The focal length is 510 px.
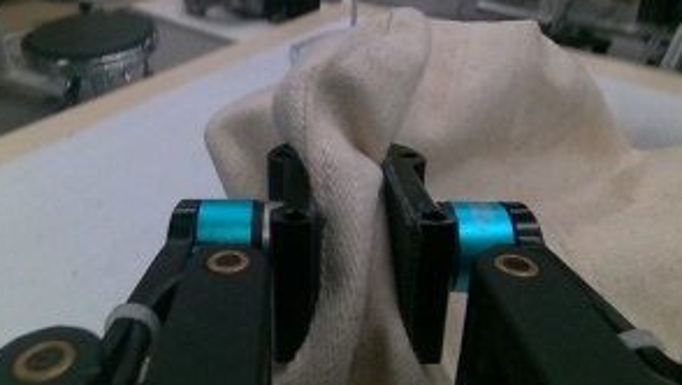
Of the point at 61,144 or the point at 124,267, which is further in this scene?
the point at 61,144

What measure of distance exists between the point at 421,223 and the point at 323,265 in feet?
0.067

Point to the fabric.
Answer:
(451, 126)

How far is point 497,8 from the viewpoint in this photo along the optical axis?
111.35 inches

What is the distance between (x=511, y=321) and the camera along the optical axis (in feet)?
0.210

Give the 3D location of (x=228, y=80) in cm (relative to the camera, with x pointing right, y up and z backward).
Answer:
(-10.7, 10.7, -46.4)

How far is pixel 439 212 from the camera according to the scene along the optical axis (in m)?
0.086

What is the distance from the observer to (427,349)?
3.63 inches

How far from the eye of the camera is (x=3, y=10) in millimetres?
2118

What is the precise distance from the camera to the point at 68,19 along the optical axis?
1.203 m

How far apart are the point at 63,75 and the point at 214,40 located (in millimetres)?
1259

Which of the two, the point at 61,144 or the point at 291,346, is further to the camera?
the point at 61,144

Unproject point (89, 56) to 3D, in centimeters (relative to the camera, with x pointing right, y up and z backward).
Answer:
(-55.3, 29.8, -104.1)

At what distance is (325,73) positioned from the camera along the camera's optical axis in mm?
104

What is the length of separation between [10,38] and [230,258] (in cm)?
264.1

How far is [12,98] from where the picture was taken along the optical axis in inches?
65.93

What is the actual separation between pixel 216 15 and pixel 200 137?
2262mm

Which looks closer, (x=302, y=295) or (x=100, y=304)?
(x=302, y=295)
